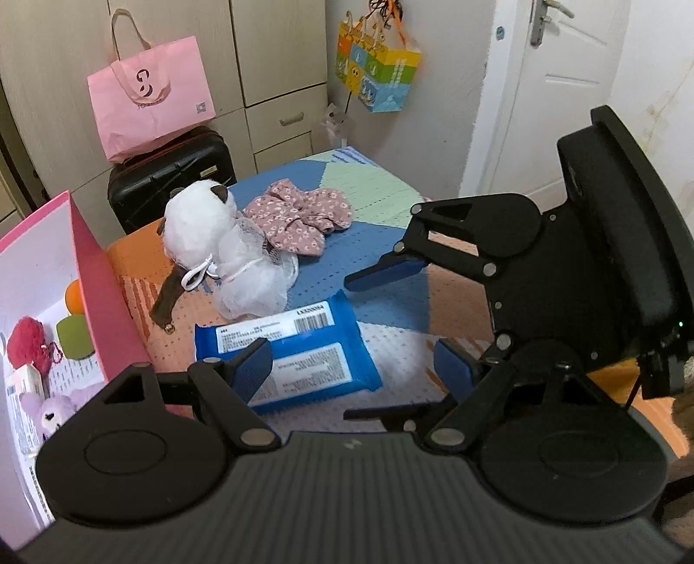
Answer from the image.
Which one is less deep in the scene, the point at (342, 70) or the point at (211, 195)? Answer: The point at (211, 195)
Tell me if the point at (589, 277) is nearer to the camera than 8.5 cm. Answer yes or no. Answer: No
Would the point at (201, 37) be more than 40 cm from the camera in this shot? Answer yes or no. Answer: Yes
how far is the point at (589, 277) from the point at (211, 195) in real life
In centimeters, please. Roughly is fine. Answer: Around 29 cm
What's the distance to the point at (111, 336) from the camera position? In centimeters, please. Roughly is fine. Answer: Around 15 cm
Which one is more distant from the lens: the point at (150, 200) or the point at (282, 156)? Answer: The point at (282, 156)
